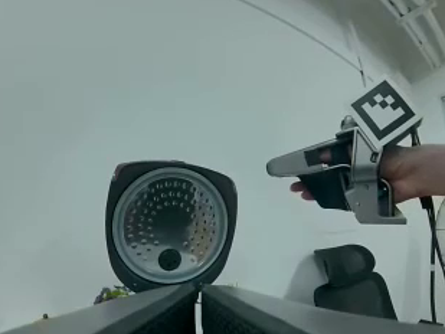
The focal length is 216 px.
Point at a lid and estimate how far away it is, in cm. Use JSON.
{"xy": [170, 226], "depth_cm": 42.8}
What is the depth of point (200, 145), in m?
0.729
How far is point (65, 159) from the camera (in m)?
0.568
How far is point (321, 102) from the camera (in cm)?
101.8
